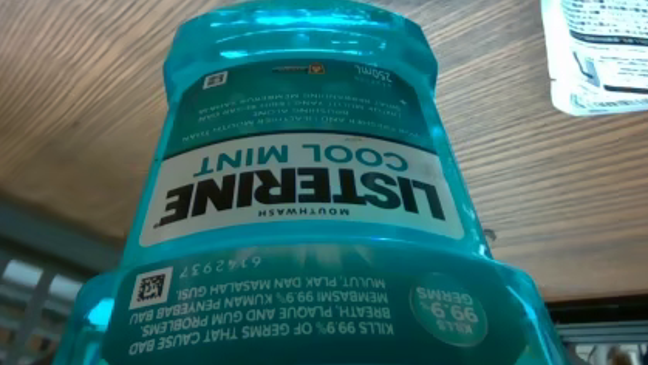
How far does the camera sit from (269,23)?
4.23 inches

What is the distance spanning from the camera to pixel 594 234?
29.7cm

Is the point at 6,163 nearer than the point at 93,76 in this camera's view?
No

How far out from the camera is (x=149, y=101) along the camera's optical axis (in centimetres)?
25.3

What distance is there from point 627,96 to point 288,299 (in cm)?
14.8

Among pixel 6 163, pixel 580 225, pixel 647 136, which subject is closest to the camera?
pixel 647 136

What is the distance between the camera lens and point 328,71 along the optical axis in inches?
4.00

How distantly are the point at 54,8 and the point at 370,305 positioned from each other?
0.671 ft

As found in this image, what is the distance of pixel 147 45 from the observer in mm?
215

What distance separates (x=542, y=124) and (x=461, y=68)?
0.05 metres

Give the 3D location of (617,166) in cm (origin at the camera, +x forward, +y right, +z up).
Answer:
(23.7, 13.9, 0.8)

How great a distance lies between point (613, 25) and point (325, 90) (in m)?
0.09

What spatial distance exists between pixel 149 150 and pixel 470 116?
0.18 m

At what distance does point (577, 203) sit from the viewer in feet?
0.89

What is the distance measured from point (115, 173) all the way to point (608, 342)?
1.258 ft

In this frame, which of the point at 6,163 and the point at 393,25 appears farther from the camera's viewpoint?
the point at 6,163

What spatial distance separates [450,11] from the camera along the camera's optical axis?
175 mm

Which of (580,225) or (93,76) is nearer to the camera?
(93,76)

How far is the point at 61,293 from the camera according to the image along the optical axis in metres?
0.41

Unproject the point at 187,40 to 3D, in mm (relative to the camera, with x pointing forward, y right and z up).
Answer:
(112, -31, 32)

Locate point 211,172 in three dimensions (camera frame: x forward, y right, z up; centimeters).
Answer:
(8.8, -2.0, 0.2)

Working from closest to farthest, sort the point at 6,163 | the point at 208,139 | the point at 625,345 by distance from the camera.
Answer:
the point at 208,139 → the point at 6,163 → the point at 625,345

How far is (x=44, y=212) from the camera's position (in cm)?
41.8
